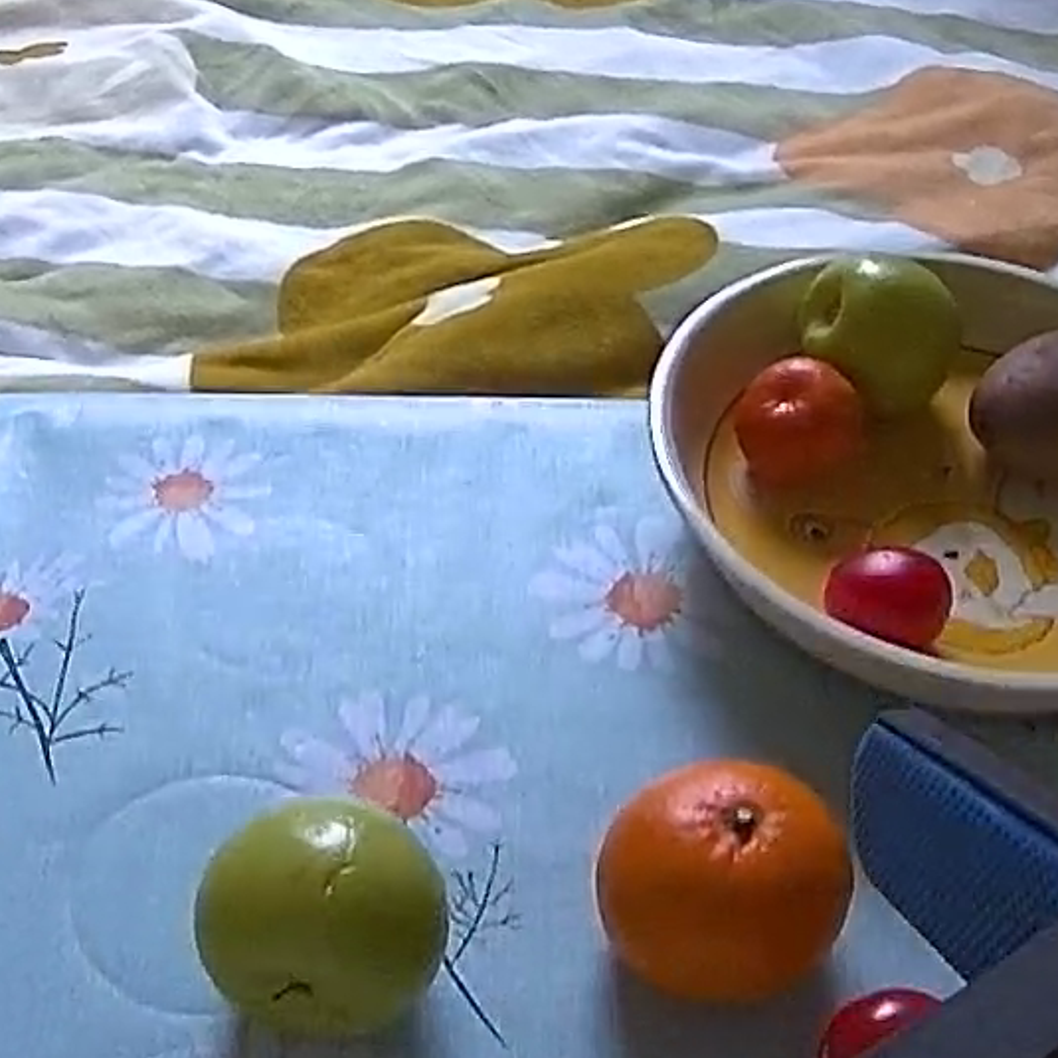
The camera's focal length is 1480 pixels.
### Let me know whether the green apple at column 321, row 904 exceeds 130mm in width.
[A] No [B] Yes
[A] No

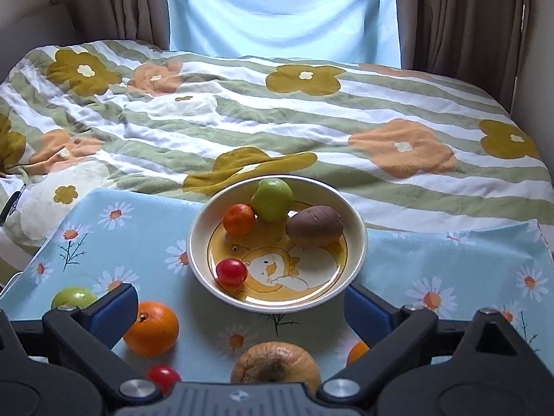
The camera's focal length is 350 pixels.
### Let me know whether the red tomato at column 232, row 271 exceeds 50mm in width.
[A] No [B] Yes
[A] No

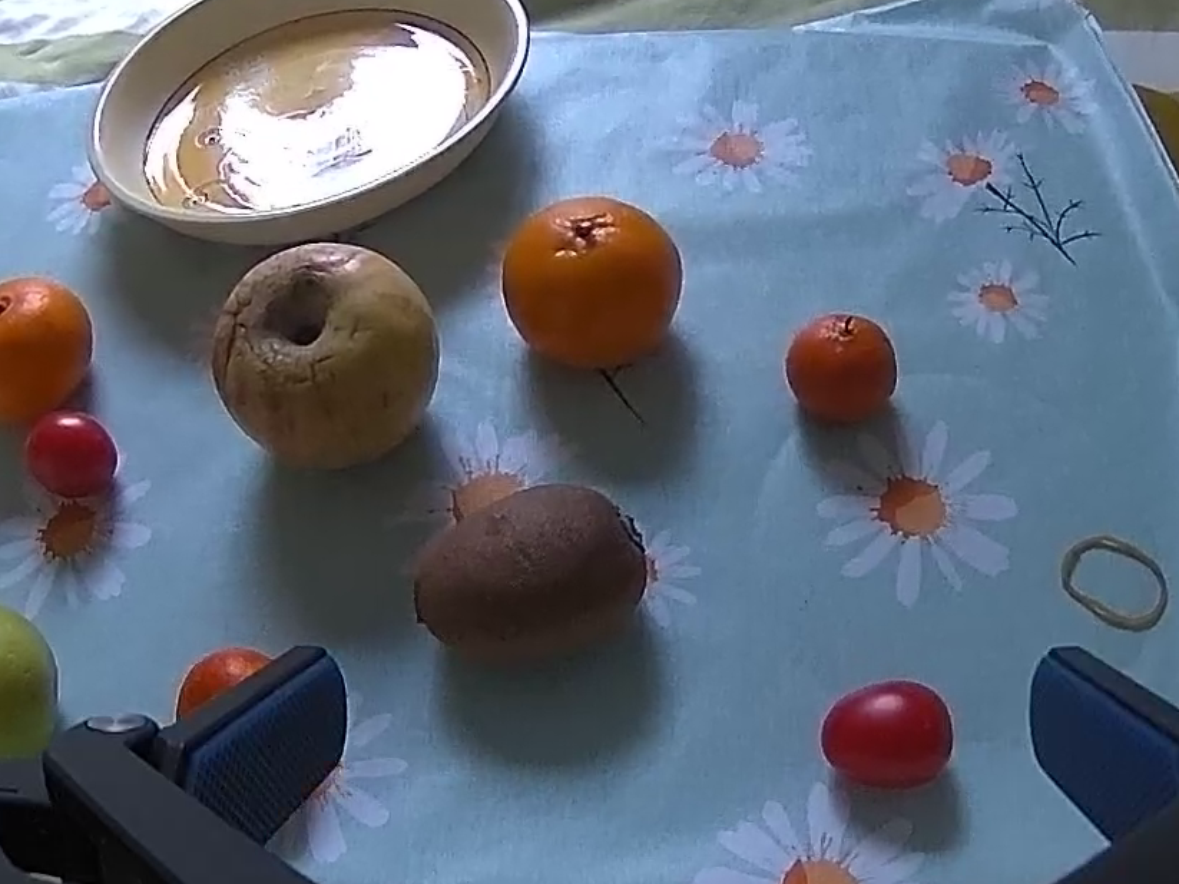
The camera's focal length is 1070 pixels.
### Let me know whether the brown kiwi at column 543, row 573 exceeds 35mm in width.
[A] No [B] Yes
[B] Yes

